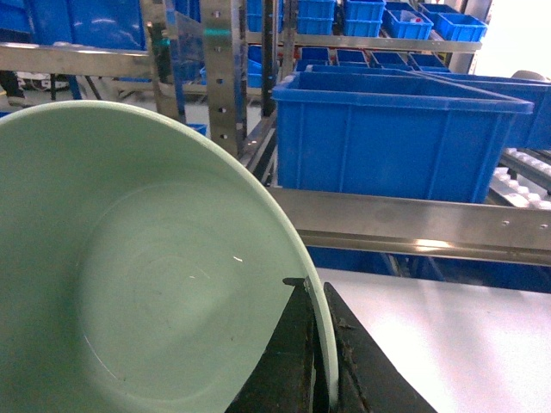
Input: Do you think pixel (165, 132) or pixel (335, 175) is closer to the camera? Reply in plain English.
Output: The nearer one is pixel (165, 132).
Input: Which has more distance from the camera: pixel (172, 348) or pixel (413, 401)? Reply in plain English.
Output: It's pixel (172, 348).
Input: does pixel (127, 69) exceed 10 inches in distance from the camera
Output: yes
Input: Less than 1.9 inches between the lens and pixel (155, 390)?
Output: no
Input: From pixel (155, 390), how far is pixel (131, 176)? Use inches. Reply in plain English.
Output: About 2.9 inches.
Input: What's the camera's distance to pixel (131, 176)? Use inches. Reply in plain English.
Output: 4.3 inches or so.
